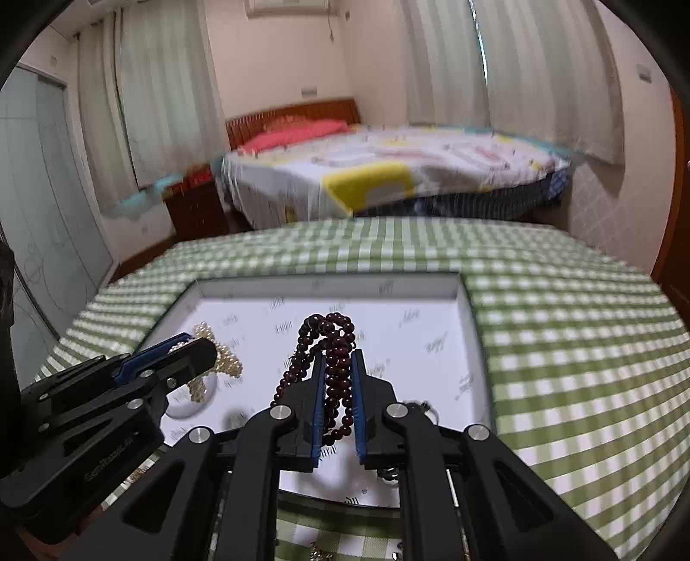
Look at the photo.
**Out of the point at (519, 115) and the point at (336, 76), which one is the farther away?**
The point at (336, 76)

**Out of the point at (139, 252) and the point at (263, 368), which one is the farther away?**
The point at (139, 252)

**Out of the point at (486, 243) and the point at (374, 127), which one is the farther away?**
The point at (374, 127)

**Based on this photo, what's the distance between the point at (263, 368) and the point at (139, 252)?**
2.61 m

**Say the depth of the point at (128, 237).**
1.90 m

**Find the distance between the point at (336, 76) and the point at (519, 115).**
2.00 m

